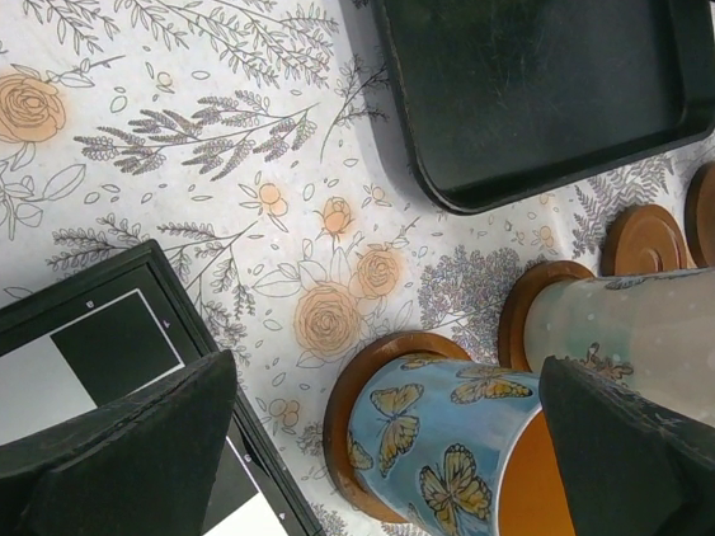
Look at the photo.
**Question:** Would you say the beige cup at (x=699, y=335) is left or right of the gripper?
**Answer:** Right, no doubt.

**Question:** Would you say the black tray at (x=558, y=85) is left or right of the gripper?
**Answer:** Right, no doubt.

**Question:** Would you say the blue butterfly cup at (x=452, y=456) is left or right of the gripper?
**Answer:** Right, no doubt.

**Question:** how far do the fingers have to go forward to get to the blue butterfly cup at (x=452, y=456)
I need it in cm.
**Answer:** The blue butterfly cup at (x=452, y=456): 1.0 cm.

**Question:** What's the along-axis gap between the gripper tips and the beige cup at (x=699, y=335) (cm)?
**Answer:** 7.4 cm in the pointing direction.

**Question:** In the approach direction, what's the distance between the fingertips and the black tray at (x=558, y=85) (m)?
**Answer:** About 0.286 m, forward only.

